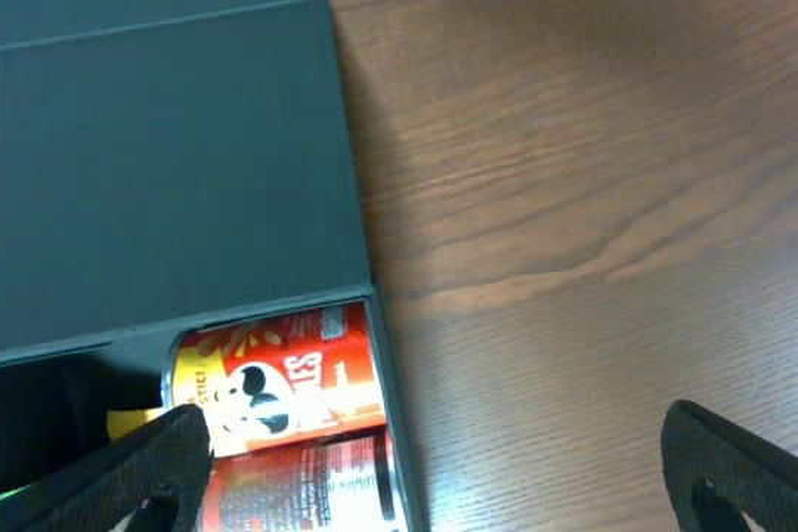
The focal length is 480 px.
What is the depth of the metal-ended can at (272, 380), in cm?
22.3
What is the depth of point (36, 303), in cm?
21.2
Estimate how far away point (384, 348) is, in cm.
25.5
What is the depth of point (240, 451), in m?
0.239
